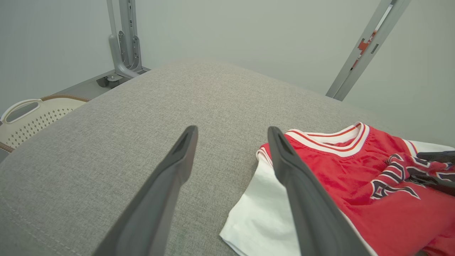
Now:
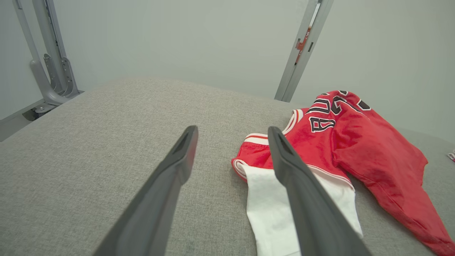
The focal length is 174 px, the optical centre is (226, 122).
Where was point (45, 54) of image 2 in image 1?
[120, 31]
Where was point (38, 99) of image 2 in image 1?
[110, 69]
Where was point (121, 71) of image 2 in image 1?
[181, 54]
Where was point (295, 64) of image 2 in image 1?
[354, 64]
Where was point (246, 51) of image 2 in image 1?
[304, 45]
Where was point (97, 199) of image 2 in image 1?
hidden
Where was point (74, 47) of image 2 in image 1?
[145, 27]
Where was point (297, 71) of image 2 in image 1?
[354, 72]
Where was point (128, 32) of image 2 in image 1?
[193, 18]
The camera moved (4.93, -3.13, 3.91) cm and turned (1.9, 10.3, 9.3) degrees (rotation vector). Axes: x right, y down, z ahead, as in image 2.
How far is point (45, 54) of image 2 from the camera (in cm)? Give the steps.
Match in image 1: (120, 31)
Lens distortion: too large to triangulate
Depth by eye ≈ 72.1 cm
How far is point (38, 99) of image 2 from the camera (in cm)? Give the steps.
Match in image 1: (110, 69)
Lens distortion: too large to triangulate
Depth by eye ≈ 70.2 cm
